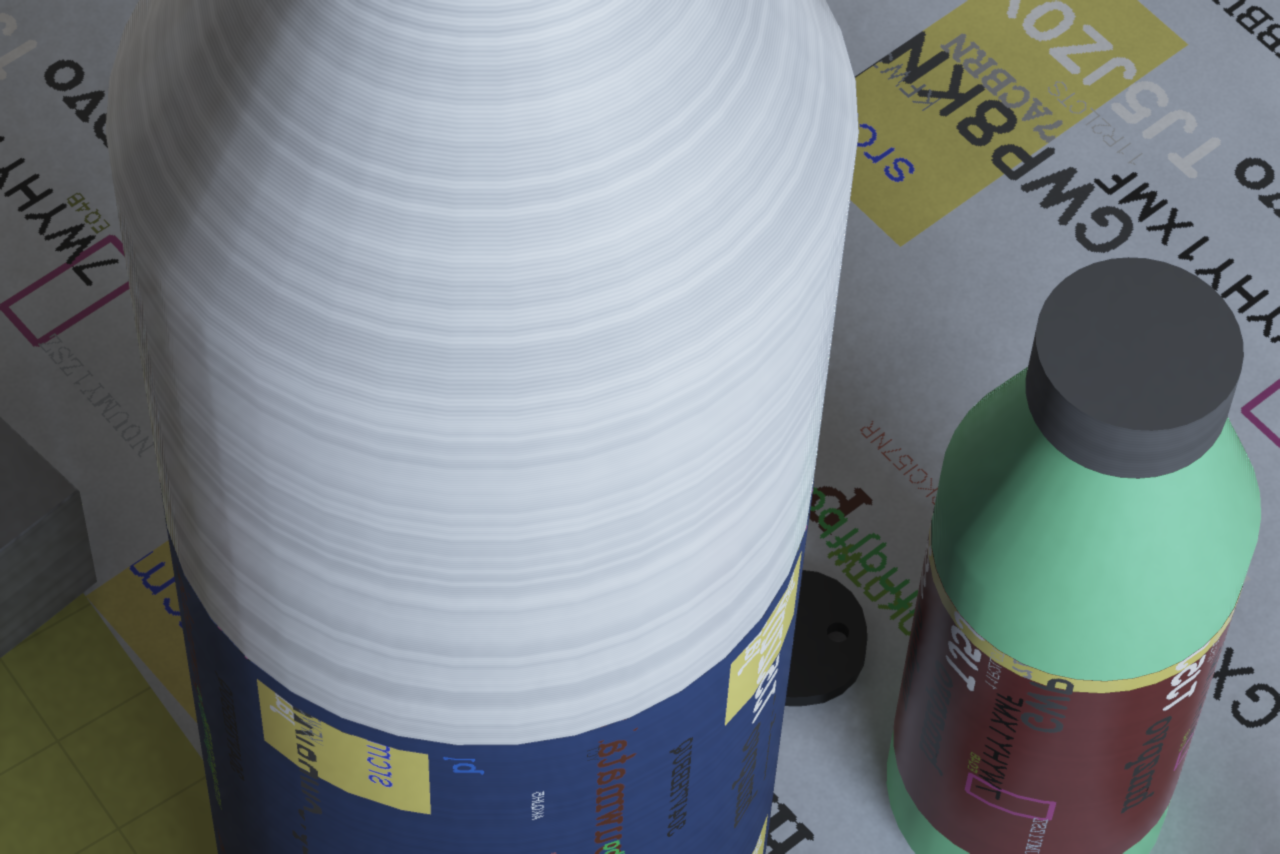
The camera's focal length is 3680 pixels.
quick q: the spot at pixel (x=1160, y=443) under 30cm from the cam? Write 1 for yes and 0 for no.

0

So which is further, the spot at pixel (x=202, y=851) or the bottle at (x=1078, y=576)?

The spot at pixel (x=202, y=851).

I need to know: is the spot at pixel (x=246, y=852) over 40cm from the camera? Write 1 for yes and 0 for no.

1

